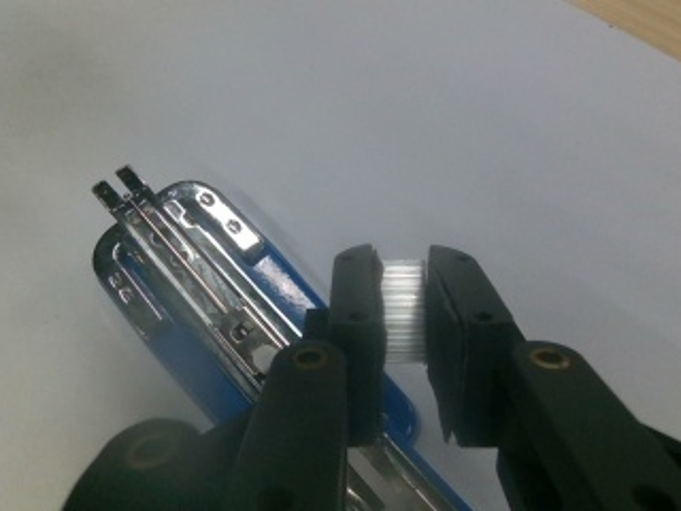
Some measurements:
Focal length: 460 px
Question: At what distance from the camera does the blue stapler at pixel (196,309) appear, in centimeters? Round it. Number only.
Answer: 15

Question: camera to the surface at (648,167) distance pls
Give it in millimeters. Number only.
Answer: 188

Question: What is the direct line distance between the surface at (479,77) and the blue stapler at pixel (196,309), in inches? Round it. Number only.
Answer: 7

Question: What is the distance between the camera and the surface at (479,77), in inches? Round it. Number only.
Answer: 9

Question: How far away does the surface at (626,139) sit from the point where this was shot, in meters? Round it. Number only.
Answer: 0.19

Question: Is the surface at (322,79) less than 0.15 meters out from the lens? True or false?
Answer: false

